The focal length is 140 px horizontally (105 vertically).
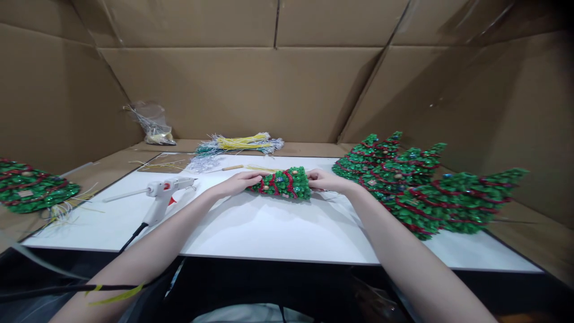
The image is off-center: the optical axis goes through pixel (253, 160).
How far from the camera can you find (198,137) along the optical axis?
68.5 cm

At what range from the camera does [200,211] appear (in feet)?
0.800

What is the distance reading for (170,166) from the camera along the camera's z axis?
470 mm

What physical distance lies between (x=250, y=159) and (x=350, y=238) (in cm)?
38.2

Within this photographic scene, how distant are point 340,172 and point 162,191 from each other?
0.474 meters

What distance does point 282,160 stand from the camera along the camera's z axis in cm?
53.1

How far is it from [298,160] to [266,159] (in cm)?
12.1

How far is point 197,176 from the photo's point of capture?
437 millimetres

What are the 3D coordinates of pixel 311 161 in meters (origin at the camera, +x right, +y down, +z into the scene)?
(0.221, 0.003, 0.532)

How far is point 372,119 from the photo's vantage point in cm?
59.1

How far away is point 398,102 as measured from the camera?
541 millimetres

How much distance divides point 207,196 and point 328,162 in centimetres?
45.8

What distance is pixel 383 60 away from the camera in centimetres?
45.5

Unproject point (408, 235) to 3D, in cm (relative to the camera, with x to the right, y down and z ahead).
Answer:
(23.2, 14.8, 20.9)

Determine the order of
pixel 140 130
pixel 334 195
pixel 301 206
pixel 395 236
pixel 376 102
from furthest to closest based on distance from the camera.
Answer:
pixel 140 130
pixel 376 102
pixel 334 195
pixel 301 206
pixel 395 236

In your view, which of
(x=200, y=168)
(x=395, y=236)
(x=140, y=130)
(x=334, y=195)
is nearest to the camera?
(x=395, y=236)

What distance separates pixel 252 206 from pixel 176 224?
15.7 centimetres

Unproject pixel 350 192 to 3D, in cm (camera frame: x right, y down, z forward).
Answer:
(18.7, 8.2, 26.7)

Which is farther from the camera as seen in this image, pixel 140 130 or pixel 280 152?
pixel 140 130

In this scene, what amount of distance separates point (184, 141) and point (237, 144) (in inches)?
11.46

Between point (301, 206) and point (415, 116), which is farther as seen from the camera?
point (415, 116)

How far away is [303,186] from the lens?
289 millimetres
